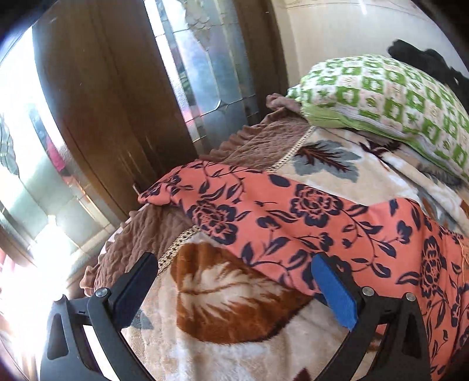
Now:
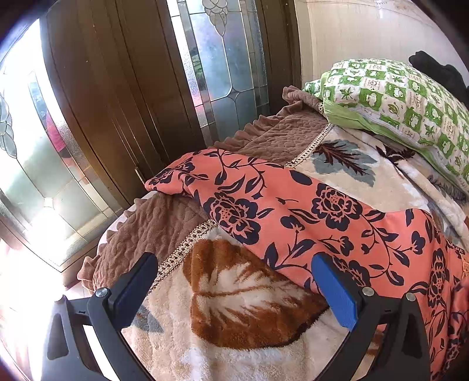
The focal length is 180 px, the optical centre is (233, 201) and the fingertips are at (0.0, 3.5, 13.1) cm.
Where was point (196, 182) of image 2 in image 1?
[181, 192]
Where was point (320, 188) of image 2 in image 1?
[299, 188]
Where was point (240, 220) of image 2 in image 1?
[219, 224]
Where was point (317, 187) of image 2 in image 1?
[296, 187]
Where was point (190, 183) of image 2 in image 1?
[174, 194]
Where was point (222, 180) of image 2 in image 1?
[205, 189]
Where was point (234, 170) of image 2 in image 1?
[216, 179]
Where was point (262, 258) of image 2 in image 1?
[239, 257]
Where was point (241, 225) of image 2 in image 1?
[220, 228]
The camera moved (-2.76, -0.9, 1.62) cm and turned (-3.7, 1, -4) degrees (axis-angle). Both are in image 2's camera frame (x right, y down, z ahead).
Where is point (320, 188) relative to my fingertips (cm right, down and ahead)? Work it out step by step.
In image 1: (299, 188)
Lens distortion: too large to triangulate
Depth by eye ≈ 21.5 cm
Right of the camera ≈ 11.4 cm
Down from the camera ≈ -1.7 cm
Offset = (right, down, depth) - fingertips = (11.4, -1.7, 21.5) - (0.0, 3.5, 13.1) = (11.4, -5.2, 8.4) cm
Between the fingers? no
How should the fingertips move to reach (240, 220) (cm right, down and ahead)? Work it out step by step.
In image 1: (219, 224)
Lens distortion: small
With the camera's turn undone = (219, 224) rotated by (3.7, -1, 4) degrees = (215, 211)
Parallax in x = 215 - 240 = -25 px
Pixels from centre = 215 - 233 = -18 px
Depth = (focal length × move right - pixels from centre × move ahead) / parallax = (180 × (-2.76) - (-18) × 1.62) / (-25) = (-496.8 - (-29.16)) / (-25) = -467.64 / (-25) = 18.7 cm
Right of the camera = (x - centre x) × depth / focal length = (240 - 233) × 18.7 / 180 = 0.7 cm
Down from the camera = (y - centre y) × depth / focal length = (220 - 201) × 18.7 / 180 = 2.0 cm
Offset = (right, down, depth) - fingertips = (0.7, 2.0, 18.7) - (0.0, 3.5, 13.1) = (0.7, -1.5, 5.6) cm
Between the fingers? no
